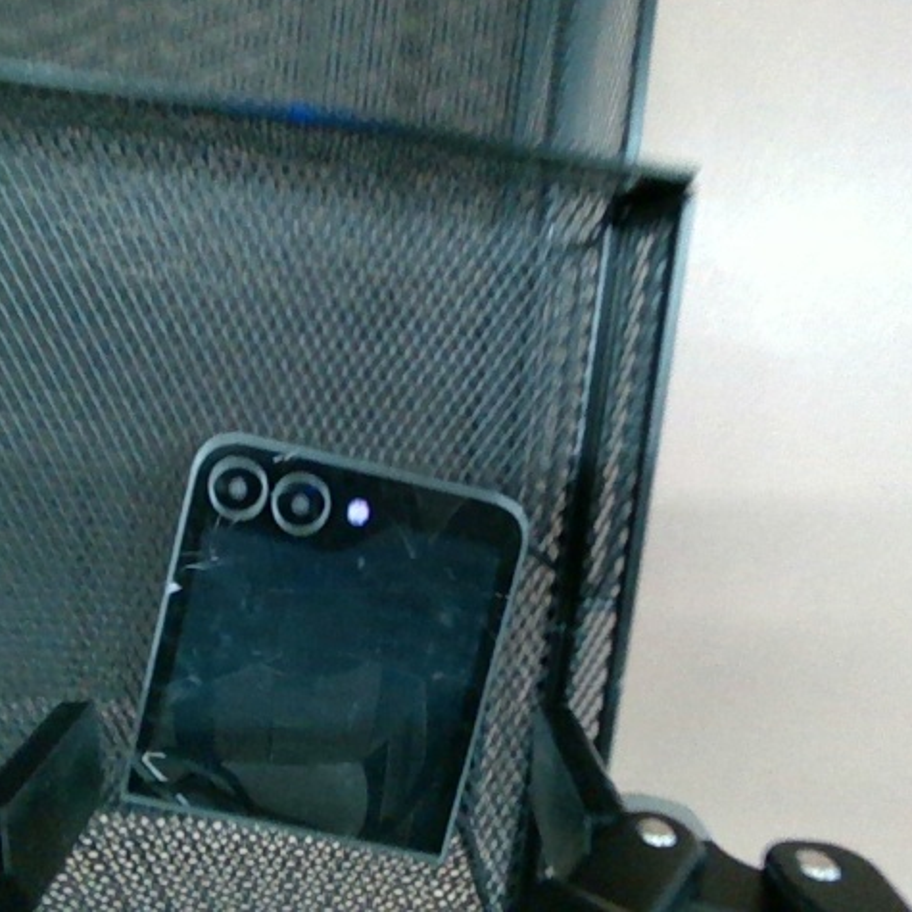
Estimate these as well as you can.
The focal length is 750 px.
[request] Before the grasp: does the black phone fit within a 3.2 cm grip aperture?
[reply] No
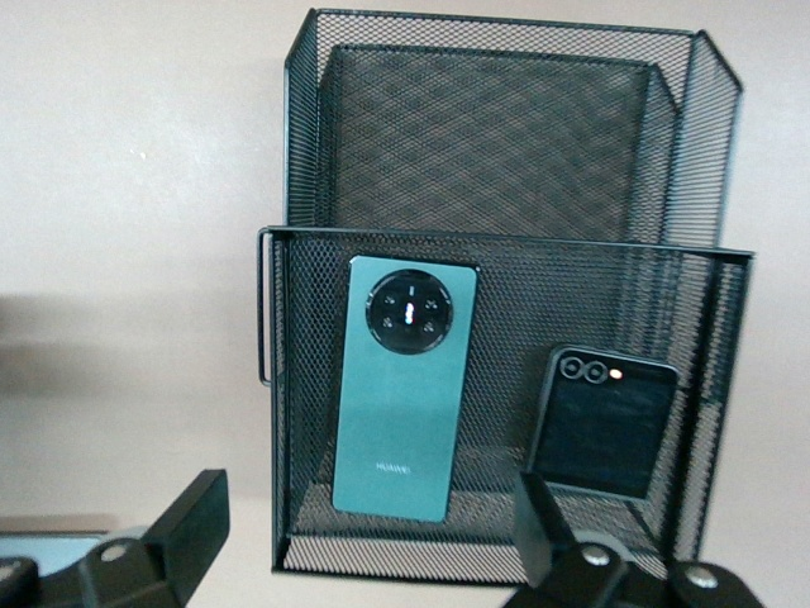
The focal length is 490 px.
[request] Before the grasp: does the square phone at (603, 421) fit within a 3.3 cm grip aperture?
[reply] No
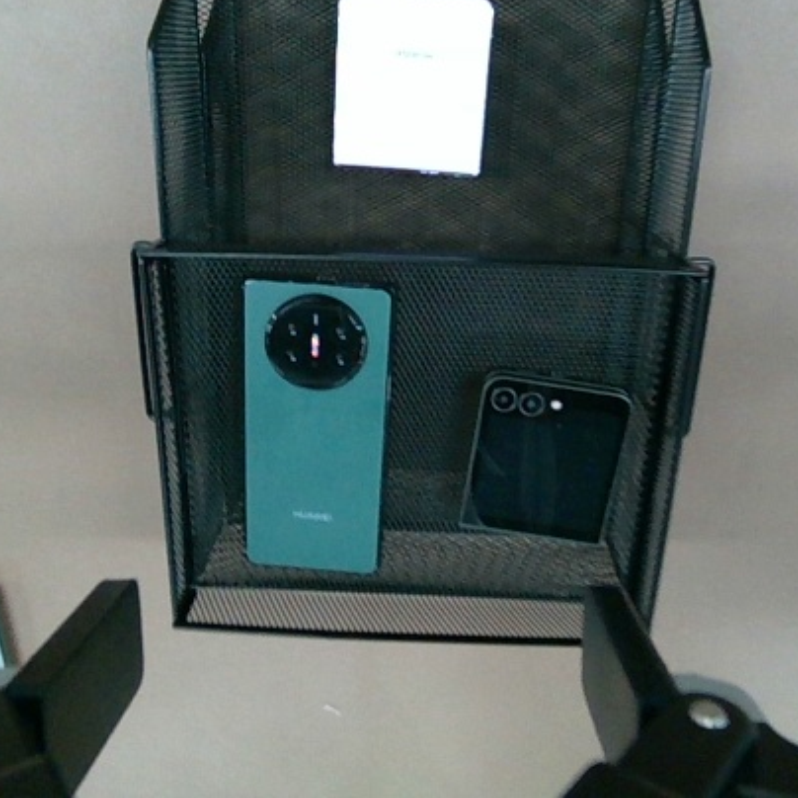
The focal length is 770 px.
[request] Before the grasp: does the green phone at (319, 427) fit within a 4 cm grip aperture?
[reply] No
